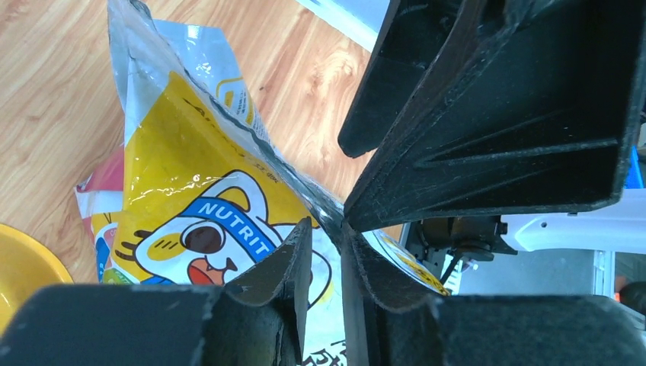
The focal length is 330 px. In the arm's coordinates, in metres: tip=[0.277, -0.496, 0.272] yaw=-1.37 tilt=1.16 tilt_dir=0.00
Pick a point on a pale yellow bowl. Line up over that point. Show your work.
Pale yellow bowl: pixel (32, 270)
Going straight down, the gripper lands at: (325, 224)
Gap right in the picture ~ -0.174 m
Gap up in the picture ~ -0.026 m
Picture right, in the arm's axes = (cos(yaw), sin(yaw)) = (cos(-1.37), sin(-1.37)) = (0.199, -0.980)
Picture up, in the arm's axes = (-sin(yaw), cos(yaw)) = (0.980, 0.199)
Move = gap right * picture right + gap up * picture up = -0.174 * (0.199, -0.980) + (-0.026) * (0.980, 0.199) = (-0.060, 0.165) m
Goal = tip + move = (0.277, -0.496) + (-0.060, 0.165) = (0.217, -0.331) m
Distance to move = sqrt((-0.060)**2 + 0.165**2) = 0.176 m
Lined up before moving (within 0.02 m)? 0.176 >= 0.02, so no
